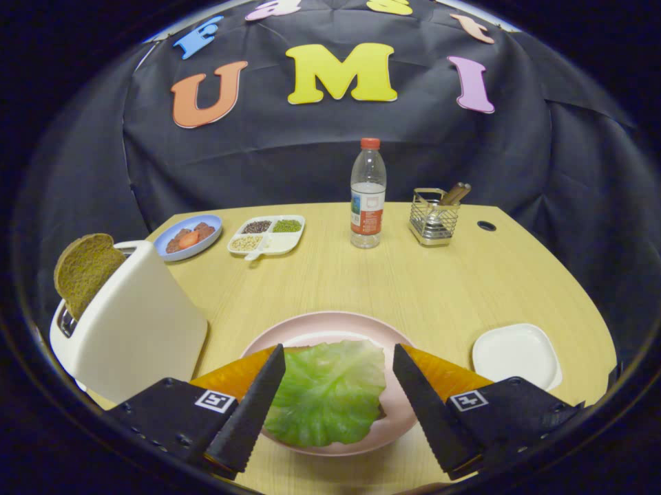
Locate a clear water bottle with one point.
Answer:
[368,196]

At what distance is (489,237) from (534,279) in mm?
193

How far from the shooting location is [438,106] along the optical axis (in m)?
0.549

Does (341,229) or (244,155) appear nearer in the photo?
(341,229)

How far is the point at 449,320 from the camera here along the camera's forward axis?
270mm

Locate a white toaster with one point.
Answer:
(137,330)

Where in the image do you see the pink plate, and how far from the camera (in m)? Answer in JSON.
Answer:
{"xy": [326, 326], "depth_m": 0.263}

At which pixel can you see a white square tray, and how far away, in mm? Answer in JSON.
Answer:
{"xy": [516, 355], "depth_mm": 184}

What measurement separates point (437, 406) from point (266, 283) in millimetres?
338

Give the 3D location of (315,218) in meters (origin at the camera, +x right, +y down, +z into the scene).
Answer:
(-0.039, -0.086, 0.578)

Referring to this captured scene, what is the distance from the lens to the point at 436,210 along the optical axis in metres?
0.395

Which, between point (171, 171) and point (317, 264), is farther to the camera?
point (171, 171)

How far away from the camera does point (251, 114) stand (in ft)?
1.909

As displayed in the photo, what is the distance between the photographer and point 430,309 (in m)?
0.295

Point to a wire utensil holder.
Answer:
(435, 216)

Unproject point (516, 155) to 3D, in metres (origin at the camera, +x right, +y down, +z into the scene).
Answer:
(0.740, -0.445, 0.575)

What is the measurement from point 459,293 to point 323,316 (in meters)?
0.227

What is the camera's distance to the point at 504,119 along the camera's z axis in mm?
502

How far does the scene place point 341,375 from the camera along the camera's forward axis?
0.188 meters

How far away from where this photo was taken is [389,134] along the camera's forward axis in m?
0.638

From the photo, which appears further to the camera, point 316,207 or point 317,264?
point 316,207

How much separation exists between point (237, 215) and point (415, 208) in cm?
49.7
